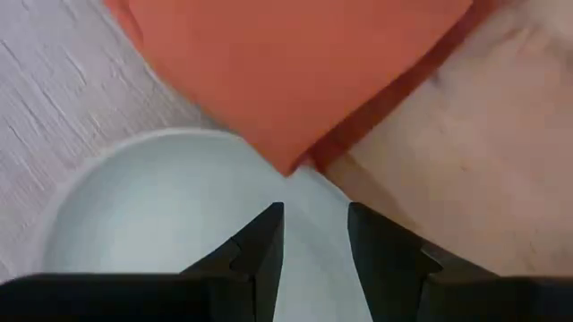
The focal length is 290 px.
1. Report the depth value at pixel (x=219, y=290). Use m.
The depth is 0.037 meters.
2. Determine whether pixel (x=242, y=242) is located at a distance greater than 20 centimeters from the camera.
Nope.
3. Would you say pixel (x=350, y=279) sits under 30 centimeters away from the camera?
Yep.
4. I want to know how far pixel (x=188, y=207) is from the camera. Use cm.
Somewhere near 15.8 centimeters.
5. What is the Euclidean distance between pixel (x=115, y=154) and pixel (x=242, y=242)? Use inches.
Looks like 5.2 inches.
